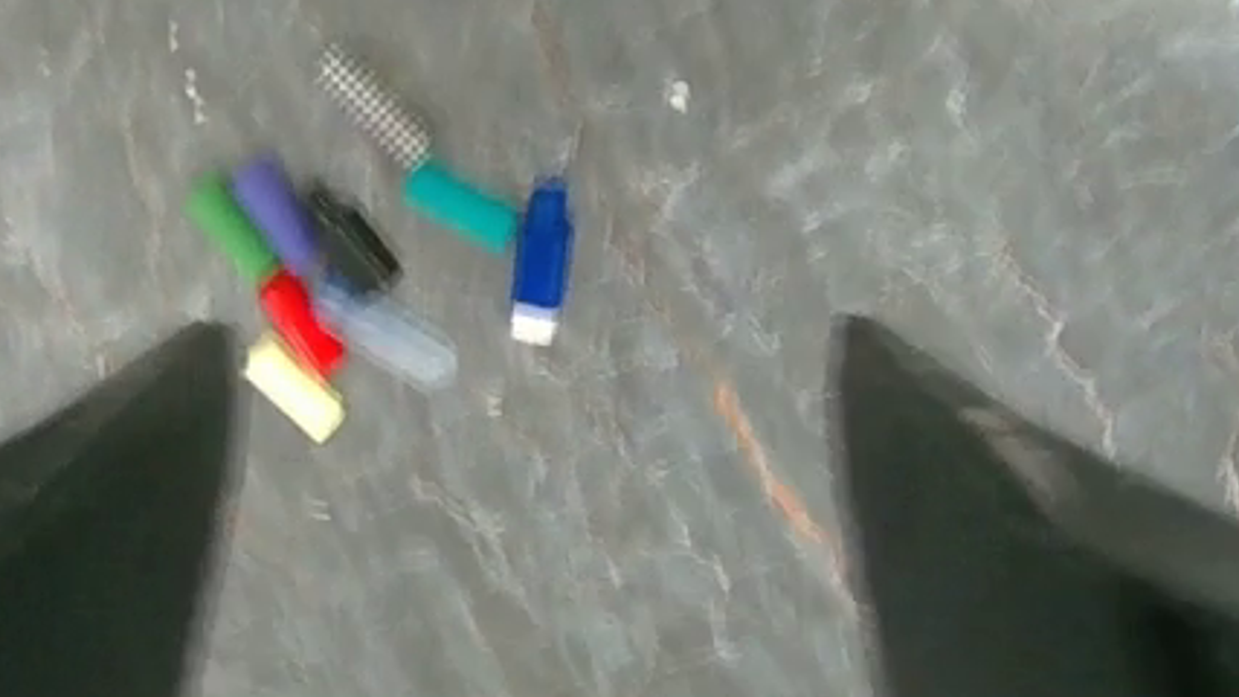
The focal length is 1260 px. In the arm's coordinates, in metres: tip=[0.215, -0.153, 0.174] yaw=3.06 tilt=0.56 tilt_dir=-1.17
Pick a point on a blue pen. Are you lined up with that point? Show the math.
Blue pen: pixel (541, 254)
Going straight down, the gripper lands at: (732, 7)
Offset right in the image ≈ -0.044 m
Offset up in the image ≈ -0.064 m
Image right, in the arm's axes = (cos(yaw), sin(yaw)) = (cos(3.06), sin(3.06)) = (-0.997, 0.082)
Image up, in the arm's axes = (-sin(yaw), cos(yaw)) = (-0.082, -0.997)
Move = offset right · image right + offset up · image up = -0.044 · (-0.997, 0.082) + (-0.064) · (-0.082, -0.997) = (0.049, 0.060) m
Target = tip + move = (0.215, -0.153) + (0.049, 0.060) = (0.264, -0.093) m
Distance to move = √(0.049² + 0.060²) = 0.077 m
Lined up (within 0.02 m)? 0.077 ≥ 0.02, so no
